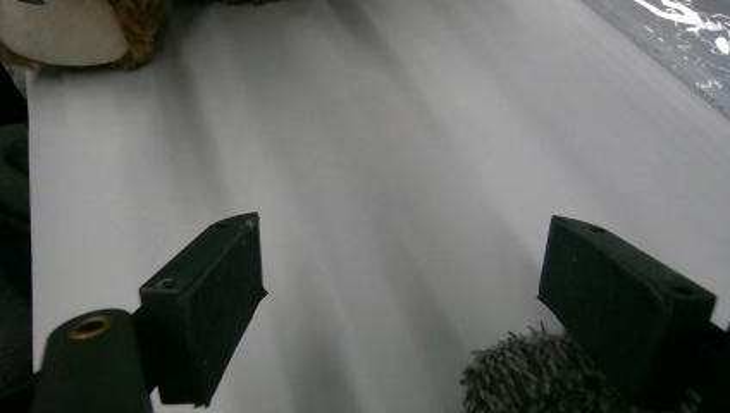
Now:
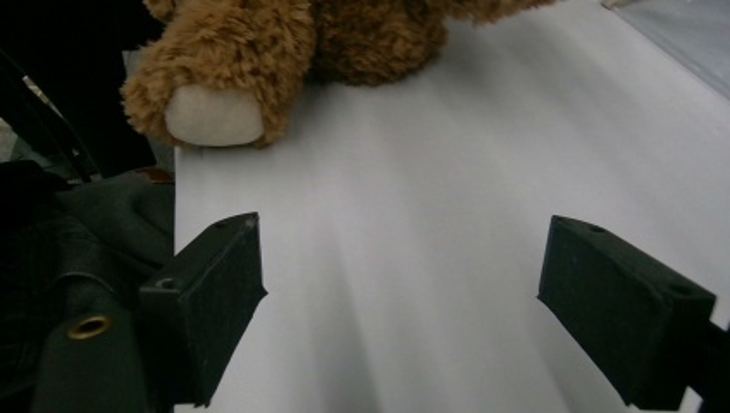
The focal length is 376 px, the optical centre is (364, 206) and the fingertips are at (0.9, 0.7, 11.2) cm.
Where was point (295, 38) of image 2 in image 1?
out of view
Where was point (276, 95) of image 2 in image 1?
[133, 0]
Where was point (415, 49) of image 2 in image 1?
out of view
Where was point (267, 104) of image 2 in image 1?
[122, 7]
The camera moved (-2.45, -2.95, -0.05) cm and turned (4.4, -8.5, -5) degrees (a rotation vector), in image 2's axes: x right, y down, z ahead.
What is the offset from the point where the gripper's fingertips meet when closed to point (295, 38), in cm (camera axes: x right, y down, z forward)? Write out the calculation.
Same point in image 1: out of view, so can't triangulate
Depth ≈ 18.3 cm
Right of the camera = (x - centre x) · depth / focal length = (295 - 364) · 18.3 / 376 = -3.4 cm
Down from the camera = (y - centre y) · depth / focal length = (38 - 206) · 18.3 / 376 = -8.2 cm
Offset = (right, down, depth) - fingertips = (-3.4, -8.2, 18.3) - (0.9, 0.7, 11.2) = (-4.3, -8.9, 7.1) cm
Between the fingers? no
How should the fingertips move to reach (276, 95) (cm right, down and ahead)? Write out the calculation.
Same point in image 1: (133, 0)
Lens distortion: small
Corrected for the turn = (133, 0) rotated by (-4.4, 8.5, 5) degrees = (226, 34)
Disparity in y = 34 - 95 = -61 px
Pixels from centre = 34 - 206 = -172 px
Depth = (focal length · move down - pixels from centre · move ahead) / disparity = (376 · (-2.95) - (-172) · (-0.05)) / (-61) = (-1109.2 - 8.6) / (-61) = -1117.8 / (-61) = 18.3 cm
Right of the camera = (x - centre x) · depth / focal length = (276 - 364) · 18.3 / 376 = -4.3 cm
Down from the camera = (y - centre y) · depth / focal length = (95 - 206) · 18.3 / 376 = -5.4 cm
Offset = (right, down, depth) - fingertips = (-4.3, -5.4, 18.3) - (0.9, 0.7, 11.2) = (-5.2, -6.1, 7.1) cm
Between the fingers? no
